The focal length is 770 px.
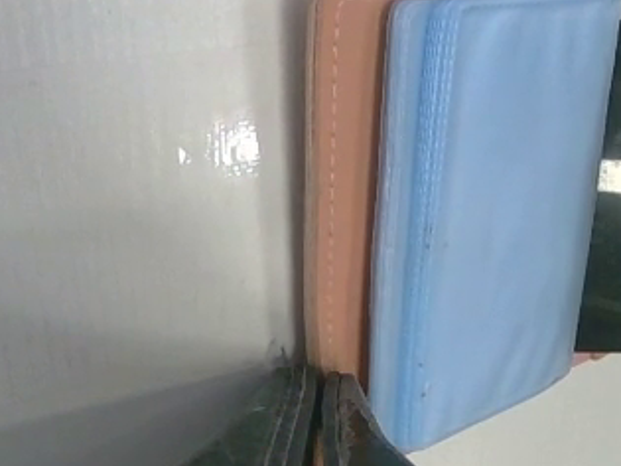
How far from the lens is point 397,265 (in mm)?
147

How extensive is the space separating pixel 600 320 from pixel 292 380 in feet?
0.307

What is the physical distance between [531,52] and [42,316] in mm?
100

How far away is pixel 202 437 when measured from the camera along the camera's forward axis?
0.141m

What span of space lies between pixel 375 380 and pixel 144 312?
2.02 inches

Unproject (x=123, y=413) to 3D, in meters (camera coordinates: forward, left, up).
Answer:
(0.129, 0.032, -0.030)

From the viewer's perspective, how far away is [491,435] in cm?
20.4

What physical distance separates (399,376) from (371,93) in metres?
0.058

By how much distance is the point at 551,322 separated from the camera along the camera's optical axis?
180 mm

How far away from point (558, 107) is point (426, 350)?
57 mm

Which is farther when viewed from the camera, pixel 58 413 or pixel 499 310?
pixel 499 310

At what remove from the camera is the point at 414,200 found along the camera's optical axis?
144mm

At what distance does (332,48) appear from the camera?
130 millimetres

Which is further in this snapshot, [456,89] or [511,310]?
[511,310]

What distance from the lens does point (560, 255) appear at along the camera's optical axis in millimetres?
174

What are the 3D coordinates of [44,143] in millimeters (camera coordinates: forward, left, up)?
(110, 37, 12)

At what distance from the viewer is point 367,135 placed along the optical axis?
139 mm

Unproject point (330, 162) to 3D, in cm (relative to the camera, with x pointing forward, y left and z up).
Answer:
(13.6, -0.3, 1.2)

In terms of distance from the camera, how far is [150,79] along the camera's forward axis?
0.117m

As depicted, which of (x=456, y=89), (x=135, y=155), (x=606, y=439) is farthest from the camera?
(x=606, y=439)

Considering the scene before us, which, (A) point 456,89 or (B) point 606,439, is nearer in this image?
(A) point 456,89

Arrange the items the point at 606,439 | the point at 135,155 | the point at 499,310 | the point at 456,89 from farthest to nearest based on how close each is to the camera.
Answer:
the point at 606,439 > the point at 499,310 > the point at 456,89 > the point at 135,155

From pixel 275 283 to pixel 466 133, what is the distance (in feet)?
0.148
